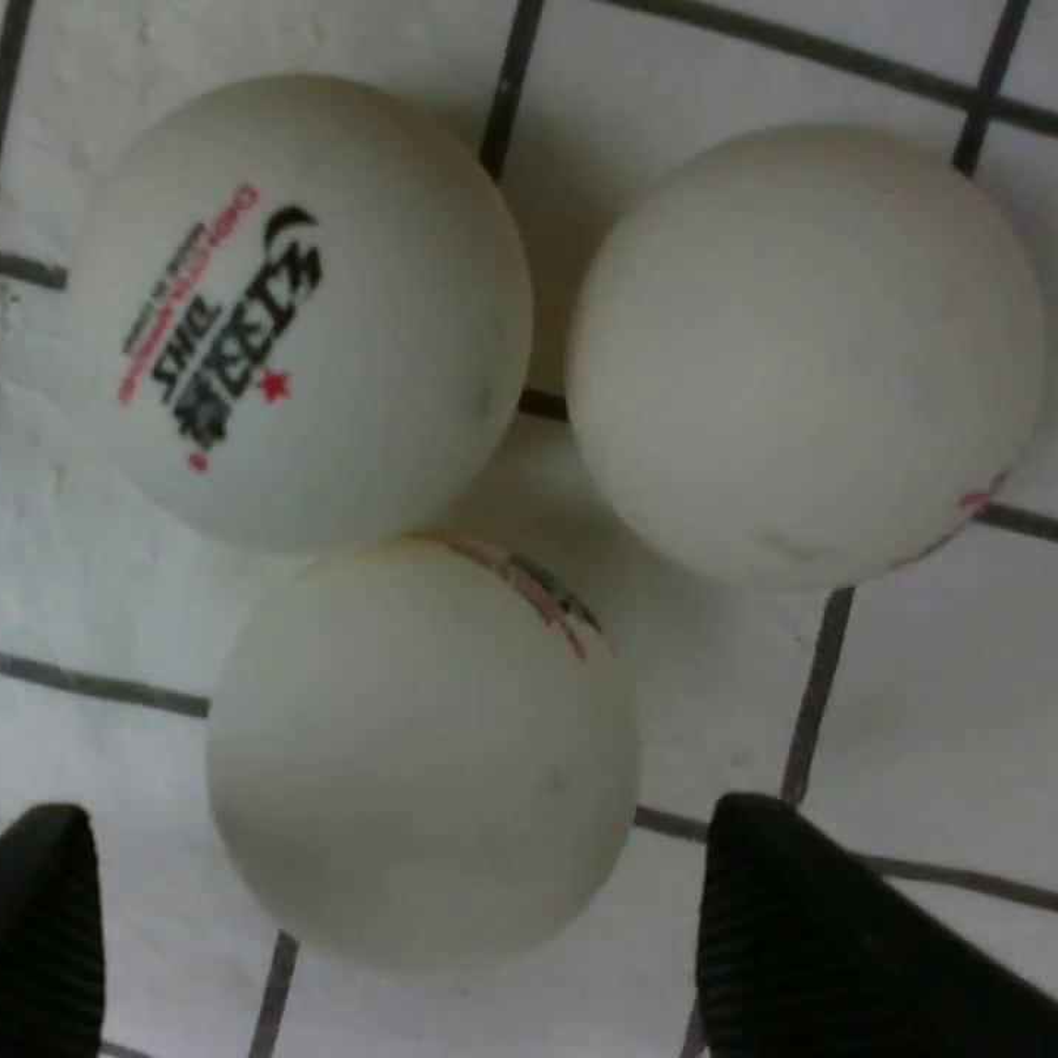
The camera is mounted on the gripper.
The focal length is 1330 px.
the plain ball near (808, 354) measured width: 3.8 cm.
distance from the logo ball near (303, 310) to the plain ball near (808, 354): 3.9 cm.
